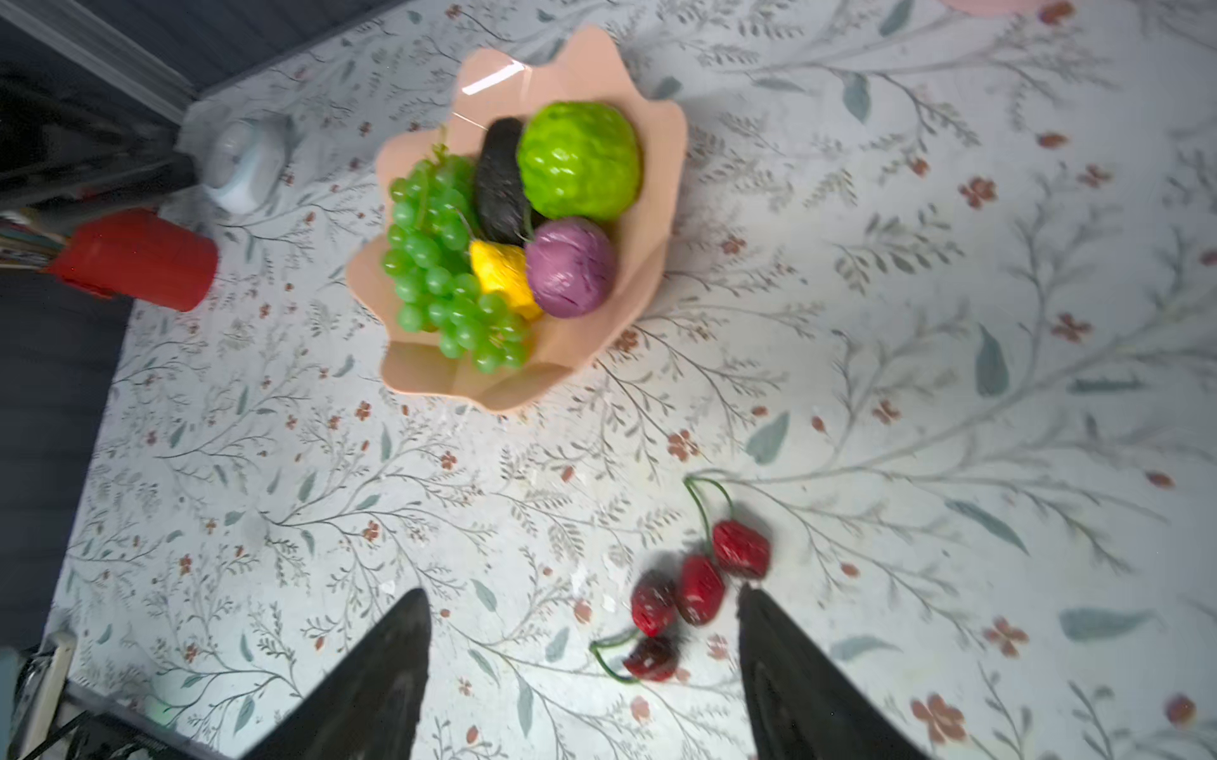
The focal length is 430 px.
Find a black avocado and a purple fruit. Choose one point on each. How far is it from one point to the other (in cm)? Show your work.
Black avocado: pixel (504, 212), depth ≈ 29.2 cm
Purple fruit: pixel (572, 259), depth ≈ 24.6 cm
Offset across the image ≈ 6.3 cm
Depth offset = 29.2 - 24.6 = 4.6 cm
Total distance = sqrt(offset across the image^2 + depth offset^2) = sqrt(6.3^2 + 4.6^2) = 7.8 cm
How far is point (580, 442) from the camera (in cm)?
29.1
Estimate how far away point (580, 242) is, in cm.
24.7
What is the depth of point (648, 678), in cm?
22.3
